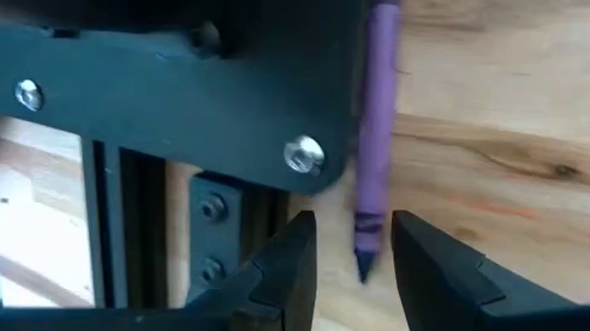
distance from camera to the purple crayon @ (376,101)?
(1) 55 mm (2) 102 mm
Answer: (2) 102 mm
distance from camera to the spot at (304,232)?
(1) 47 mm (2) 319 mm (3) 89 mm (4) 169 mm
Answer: (3) 89 mm
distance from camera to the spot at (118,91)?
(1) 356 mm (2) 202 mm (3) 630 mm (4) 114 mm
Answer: (4) 114 mm
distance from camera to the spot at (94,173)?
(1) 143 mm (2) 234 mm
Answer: (1) 143 mm
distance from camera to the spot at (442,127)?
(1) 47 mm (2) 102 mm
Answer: (2) 102 mm
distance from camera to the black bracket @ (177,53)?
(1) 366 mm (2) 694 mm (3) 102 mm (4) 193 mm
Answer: (3) 102 mm
